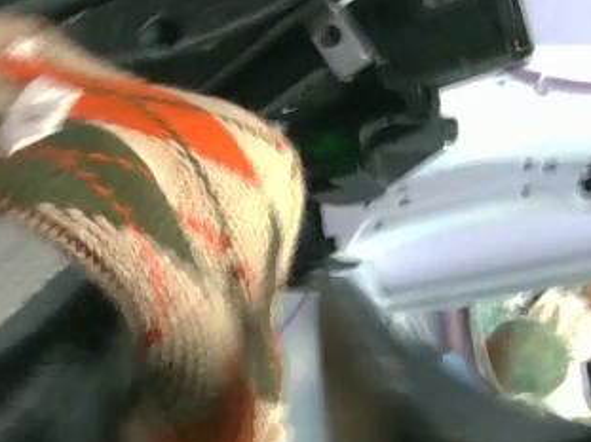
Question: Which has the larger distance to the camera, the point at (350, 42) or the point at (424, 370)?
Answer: the point at (350, 42)

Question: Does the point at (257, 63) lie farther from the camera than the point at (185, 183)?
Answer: yes

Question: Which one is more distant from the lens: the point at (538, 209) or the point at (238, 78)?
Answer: the point at (538, 209)

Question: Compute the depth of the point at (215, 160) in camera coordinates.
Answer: approx. 10.8 cm

